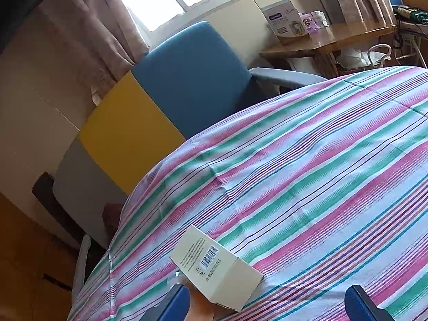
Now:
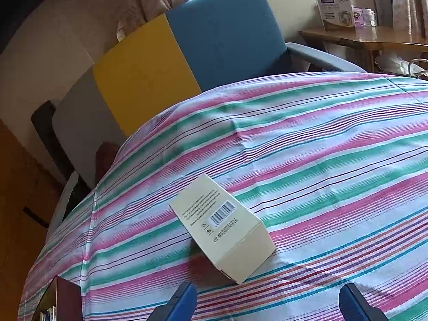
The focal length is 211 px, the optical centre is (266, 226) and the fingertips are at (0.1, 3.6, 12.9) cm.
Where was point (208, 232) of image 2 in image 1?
[201, 274]
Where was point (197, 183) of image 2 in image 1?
[187, 234]
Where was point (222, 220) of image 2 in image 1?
[209, 263]
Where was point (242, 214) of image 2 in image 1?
[223, 255]
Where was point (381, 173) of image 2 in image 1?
[347, 181]
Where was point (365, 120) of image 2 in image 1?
[327, 132]
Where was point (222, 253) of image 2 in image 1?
[213, 290]
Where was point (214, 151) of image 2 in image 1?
[201, 198]
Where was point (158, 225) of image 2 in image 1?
[167, 274]
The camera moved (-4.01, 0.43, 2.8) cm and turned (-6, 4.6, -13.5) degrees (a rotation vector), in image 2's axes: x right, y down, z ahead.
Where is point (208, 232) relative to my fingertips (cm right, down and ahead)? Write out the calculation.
Same point in image 1: (201, 274)
Lens distortion: too large to triangulate
Estimated depth: about 16.7 cm
Right of the camera: about -4.8 cm
Down from the camera: about 0.5 cm
Offset = (right, down, depth) - fingertips = (-4.8, 0.5, 16.7) - (0.1, 3.6, 12.9) = (-4.9, -3.1, 3.8) cm
Between the fingers? no
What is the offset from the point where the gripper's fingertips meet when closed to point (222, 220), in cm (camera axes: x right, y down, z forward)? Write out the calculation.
Same point in image 1: (209, 263)
Lens distortion: small
Corrected for the turn = (209, 263) rotated by (6, -4.6, 13.5) degrees = (186, 225)
Parallax in x = 186 - 222 = -36 px
Pixels from centre = 186 - 266 = -80 px
Depth = (focal length * move right - pixels from centre * move ahead) / parallax = (211 * (-4.01) - (-80) * 2.8) / (-36) = (-846.11 - (-224)) / (-36) = -622.11 / (-36) = 17.3 cm
Right of the camera = (x - centre x) * depth / focal length = (222 - 266) * 17.3 / 211 = -3.6 cm
Down from the camera = (y - centre y) * depth / focal length = (220 - 226) * 17.3 / 211 = -0.5 cm
Offset = (right, down, depth) - fingertips = (-3.6, -0.5, 17.3) - (0.1, 3.6, 12.9) = (-3.7, -4.1, 4.4) cm
Between the fingers? no
